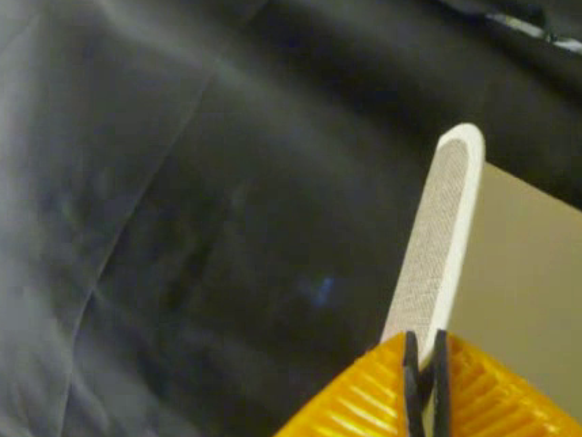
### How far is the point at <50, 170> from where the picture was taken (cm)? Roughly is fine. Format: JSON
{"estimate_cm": 61}

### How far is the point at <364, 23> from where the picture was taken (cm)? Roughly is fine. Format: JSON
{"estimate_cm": 59}

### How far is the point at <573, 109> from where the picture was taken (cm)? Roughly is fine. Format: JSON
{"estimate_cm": 53}

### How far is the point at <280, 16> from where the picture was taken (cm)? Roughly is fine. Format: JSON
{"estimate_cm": 61}

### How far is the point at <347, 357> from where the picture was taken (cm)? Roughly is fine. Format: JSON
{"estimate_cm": 51}

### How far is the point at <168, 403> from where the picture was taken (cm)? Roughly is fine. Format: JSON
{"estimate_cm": 53}

